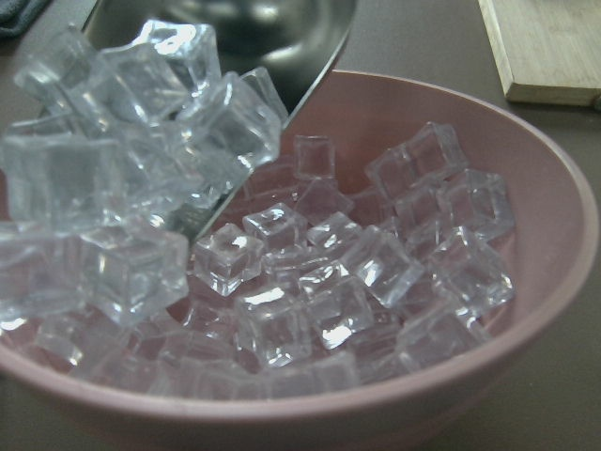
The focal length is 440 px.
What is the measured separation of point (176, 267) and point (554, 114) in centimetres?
30.5

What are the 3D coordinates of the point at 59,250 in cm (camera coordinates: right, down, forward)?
(-6.8, 0.6, 12.3)

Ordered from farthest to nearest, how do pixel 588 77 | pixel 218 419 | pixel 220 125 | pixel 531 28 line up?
1. pixel 531 28
2. pixel 588 77
3. pixel 220 125
4. pixel 218 419

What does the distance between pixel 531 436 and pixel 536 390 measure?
0.072 ft

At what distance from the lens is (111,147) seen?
0.132 meters

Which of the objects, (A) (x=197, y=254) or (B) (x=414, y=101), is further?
(B) (x=414, y=101)

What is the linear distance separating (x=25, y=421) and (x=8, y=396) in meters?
0.017

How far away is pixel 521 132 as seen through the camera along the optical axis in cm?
17.2

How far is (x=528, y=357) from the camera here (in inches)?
8.59

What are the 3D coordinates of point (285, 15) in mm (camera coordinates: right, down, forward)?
(-6, -85, 175)

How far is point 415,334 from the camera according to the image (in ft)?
0.463

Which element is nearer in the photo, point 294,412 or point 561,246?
point 294,412

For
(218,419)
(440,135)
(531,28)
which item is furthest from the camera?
(531,28)

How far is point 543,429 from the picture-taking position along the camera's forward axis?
0.653 ft

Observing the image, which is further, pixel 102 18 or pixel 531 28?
pixel 531 28

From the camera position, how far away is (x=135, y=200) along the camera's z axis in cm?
13.7

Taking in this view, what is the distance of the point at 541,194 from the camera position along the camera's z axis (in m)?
0.160

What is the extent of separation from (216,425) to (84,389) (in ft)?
0.090

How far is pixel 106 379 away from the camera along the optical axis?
0.125 m

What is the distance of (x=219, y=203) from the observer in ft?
0.498

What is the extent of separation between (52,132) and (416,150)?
0.147 meters

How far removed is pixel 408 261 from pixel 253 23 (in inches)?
4.46

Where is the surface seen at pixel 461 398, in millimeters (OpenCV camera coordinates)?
(41, 44, 113)
